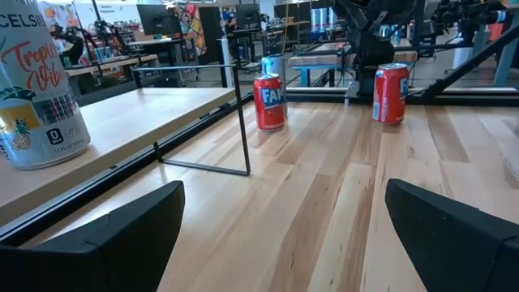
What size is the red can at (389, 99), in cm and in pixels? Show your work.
Real size ≈ 12.5 cm
Endpoints: (388, 123), (393, 63)
Size in pixels = √((393 - 388)² + (123 - 63)²) = 60 px
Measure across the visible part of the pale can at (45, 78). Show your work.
Real size ≈ 10.1 cm
Endpoints: (45, 23), (45, 166)
Size in pixels = 166 - 23 = 143 px
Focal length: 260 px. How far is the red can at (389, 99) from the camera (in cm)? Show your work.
Distance from the camera = focal length · real size / size in pixels = 260 · 12.5 / 60 = 54.2 cm
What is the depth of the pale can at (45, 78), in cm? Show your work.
Distance from the camera = focal length · real size / size in pixels = 260 · 10.1 / 143 = 18.4 cm
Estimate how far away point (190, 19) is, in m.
4.587
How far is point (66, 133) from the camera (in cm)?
19.5
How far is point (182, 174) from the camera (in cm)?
46.8
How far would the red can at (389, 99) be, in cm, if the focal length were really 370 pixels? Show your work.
Distance from the camera = focal length · real size / size in pixels = 370 · 12.5 / 60 = 77.1 cm
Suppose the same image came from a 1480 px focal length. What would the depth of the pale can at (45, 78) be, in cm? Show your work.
Distance from the camera = focal length · real size / size in pixels = 1480 · 10.1 / 143 = 104.5 cm
